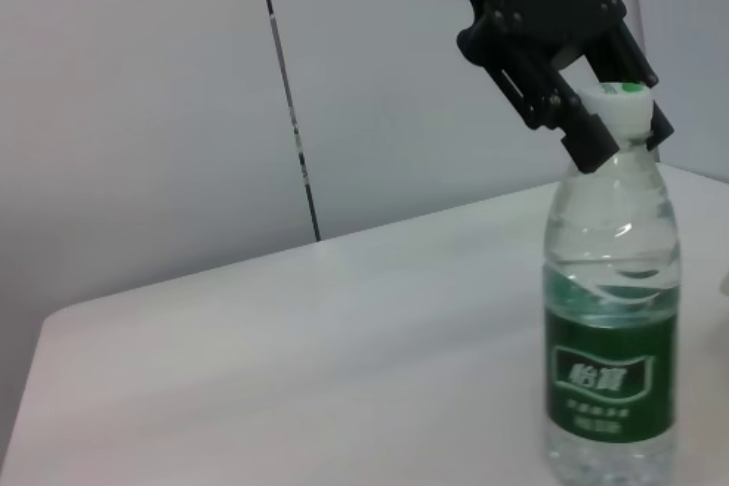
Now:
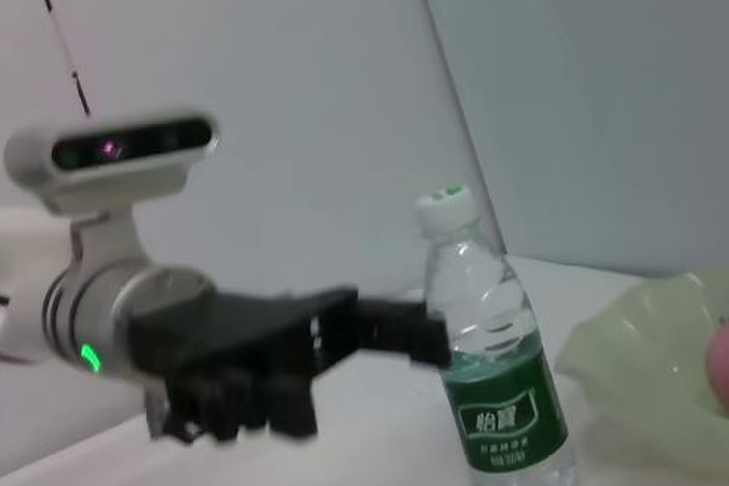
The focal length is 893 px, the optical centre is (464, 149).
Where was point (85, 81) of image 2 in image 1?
out of view
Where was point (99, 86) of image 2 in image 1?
out of view
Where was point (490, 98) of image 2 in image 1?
out of view
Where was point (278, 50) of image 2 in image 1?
out of view
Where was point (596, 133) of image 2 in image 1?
out of view
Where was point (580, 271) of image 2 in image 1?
out of view
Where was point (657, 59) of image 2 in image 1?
out of view
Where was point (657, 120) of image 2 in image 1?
out of view
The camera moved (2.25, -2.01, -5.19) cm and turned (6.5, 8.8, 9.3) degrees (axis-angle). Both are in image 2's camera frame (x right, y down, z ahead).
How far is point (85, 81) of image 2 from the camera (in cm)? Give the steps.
In image 1: out of view, so can't triangulate
Depth by eye ≈ 82.7 cm
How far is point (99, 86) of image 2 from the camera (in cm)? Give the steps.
In image 1: out of view, so can't triangulate
Depth by eye ≈ 83.4 cm
